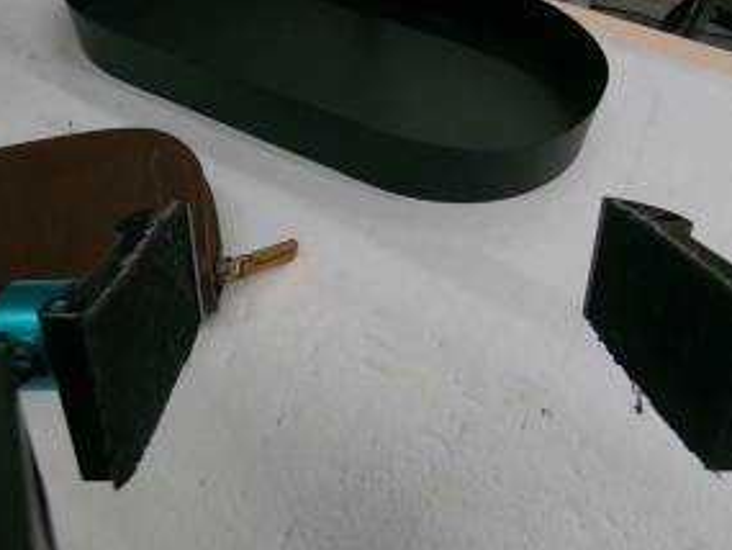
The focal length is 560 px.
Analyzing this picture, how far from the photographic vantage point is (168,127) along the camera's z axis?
10.28 inches

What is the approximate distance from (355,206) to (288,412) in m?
0.096

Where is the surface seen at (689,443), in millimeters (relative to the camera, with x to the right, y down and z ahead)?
(48, 25, 84)

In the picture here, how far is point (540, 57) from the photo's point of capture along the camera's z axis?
312mm

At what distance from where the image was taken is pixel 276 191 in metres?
0.239

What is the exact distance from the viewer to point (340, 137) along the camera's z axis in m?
0.235

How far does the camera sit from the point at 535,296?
21.3 cm

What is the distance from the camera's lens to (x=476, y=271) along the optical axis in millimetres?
219

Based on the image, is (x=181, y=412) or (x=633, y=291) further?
(x=181, y=412)

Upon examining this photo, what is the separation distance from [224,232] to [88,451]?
15.6 centimetres

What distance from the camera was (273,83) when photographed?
0.290 m

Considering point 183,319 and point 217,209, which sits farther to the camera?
point 217,209

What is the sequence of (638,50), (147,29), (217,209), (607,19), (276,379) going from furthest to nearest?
(607,19) → (638,50) → (147,29) → (217,209) → (276,379)

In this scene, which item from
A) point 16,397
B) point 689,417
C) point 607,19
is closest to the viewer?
point 16,397

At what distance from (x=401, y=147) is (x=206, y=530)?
0.153 metres

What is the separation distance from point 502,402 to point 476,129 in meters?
0.146

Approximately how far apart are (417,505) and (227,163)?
164mm

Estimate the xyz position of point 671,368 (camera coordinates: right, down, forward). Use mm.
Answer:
(47, 14, 88)

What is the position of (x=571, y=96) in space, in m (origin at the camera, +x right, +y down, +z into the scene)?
(0.107, -0.094, 0.293)

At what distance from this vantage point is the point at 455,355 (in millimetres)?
194

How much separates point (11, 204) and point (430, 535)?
17.1 cm

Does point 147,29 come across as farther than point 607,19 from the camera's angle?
No

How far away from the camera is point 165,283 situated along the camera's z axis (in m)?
0.094
